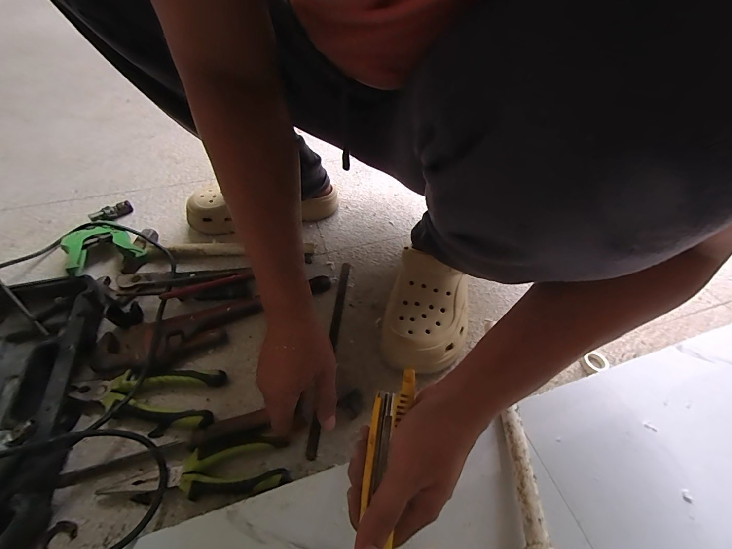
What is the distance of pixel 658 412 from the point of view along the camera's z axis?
15.10 inches

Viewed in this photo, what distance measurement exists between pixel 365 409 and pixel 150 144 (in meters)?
0.855

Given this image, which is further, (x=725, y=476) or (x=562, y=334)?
(x=725, y=476)

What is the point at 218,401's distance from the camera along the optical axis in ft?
1.338

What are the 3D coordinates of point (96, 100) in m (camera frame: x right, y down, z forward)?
(-0.792, -0.510, 0.944)

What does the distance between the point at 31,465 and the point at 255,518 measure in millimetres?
221

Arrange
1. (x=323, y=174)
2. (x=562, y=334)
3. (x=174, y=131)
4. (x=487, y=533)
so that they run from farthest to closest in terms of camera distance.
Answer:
(x=174, y=131)
(x=323, y=174)
(x=487, y=533)
(x=562, y=334)

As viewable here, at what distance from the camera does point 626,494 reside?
33.4cm

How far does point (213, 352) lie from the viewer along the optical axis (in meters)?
0.451

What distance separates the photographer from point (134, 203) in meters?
0.652

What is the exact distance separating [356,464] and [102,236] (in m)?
0.562

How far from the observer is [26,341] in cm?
43.5

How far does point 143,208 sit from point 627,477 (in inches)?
34.04

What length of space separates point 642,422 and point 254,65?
0.574 m

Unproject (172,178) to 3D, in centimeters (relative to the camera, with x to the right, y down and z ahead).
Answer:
(-43.2, -21.3, 71.8)

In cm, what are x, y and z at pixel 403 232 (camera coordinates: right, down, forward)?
(7.2, -8.1, 62.4)

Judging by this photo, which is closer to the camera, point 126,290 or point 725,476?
point 725,476

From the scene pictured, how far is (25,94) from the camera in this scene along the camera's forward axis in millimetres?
972

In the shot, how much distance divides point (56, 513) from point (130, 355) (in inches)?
6.45

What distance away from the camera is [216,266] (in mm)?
564

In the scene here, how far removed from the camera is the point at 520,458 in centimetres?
32.9

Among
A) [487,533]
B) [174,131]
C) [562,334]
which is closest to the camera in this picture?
[562,334]

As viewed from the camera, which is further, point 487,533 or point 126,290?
point 126,290
